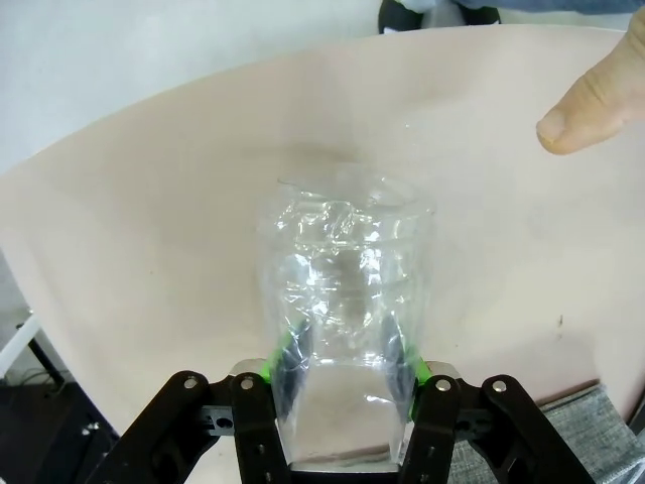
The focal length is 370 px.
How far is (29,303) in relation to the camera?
0.565 ft

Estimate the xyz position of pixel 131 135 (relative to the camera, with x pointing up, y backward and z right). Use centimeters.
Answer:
(4.8, -13.9, -8.6)

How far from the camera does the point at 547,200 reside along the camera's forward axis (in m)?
0.160

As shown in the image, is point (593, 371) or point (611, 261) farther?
point (593, 371)

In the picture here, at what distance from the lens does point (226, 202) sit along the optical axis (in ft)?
0.504

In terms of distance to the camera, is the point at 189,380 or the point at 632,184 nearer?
the point at 189,380

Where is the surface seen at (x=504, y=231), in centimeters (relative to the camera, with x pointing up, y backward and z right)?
(0.7, -16.6, 8.7)

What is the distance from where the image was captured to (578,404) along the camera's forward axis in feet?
0.702

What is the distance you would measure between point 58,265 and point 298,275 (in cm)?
13.9

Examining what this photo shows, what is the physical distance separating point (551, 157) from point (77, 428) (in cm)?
163.8

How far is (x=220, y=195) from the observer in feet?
0.499

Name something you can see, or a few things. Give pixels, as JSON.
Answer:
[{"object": "clear plastic cup", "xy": [344, 282]}]

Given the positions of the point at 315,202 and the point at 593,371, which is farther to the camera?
the point at 593,371

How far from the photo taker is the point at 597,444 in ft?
0.588

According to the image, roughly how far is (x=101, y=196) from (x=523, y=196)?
0.201 m

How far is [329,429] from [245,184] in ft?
0.528

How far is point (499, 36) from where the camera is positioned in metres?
0.127

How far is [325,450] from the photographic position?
22.5cm
